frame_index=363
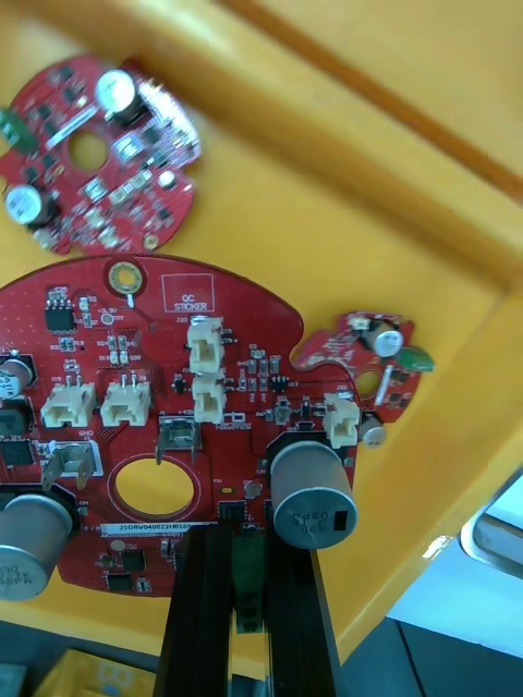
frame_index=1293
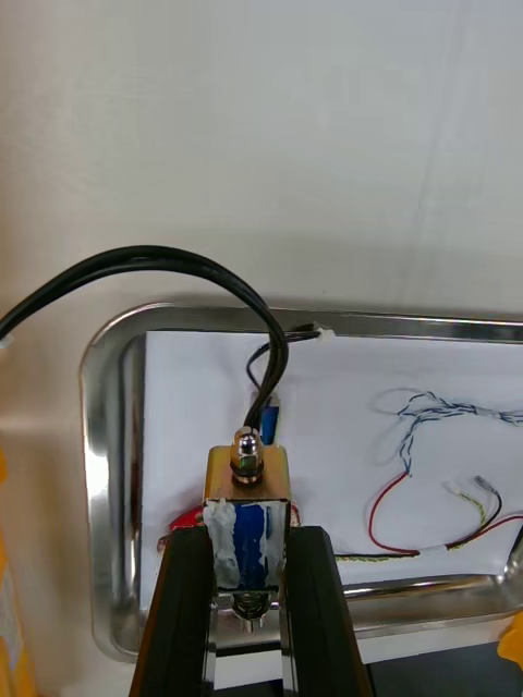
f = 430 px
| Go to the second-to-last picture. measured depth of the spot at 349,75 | 7.9 in |
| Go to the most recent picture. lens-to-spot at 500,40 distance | 7.6 in |
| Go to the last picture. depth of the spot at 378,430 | 10.7 in |
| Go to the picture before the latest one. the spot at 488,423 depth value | 9.0 in |
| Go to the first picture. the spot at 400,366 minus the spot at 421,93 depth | 1.8 in |
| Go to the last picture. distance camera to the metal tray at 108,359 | 7.4 in |
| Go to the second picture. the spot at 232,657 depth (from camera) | 13.8 in |
